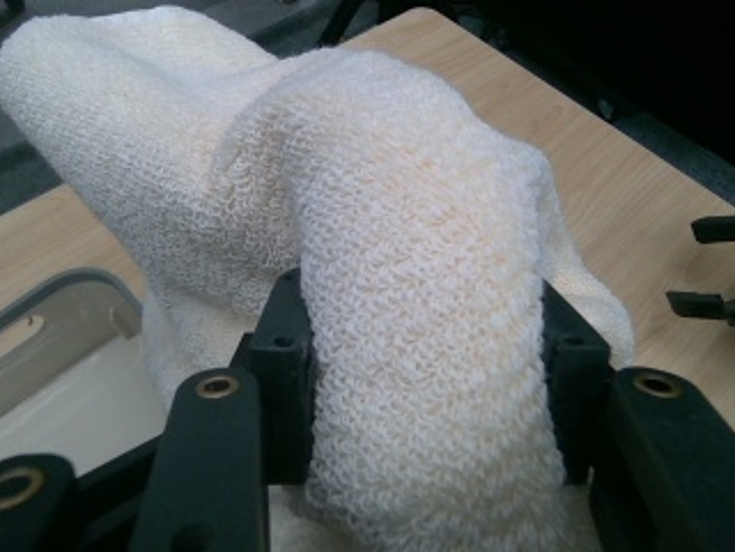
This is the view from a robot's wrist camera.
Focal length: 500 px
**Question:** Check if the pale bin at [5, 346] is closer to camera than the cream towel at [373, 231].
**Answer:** Nope

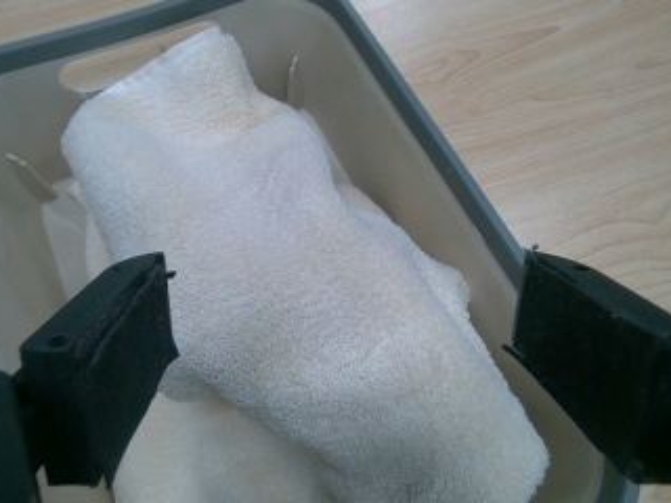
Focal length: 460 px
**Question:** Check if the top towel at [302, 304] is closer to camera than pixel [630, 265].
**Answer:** Yep

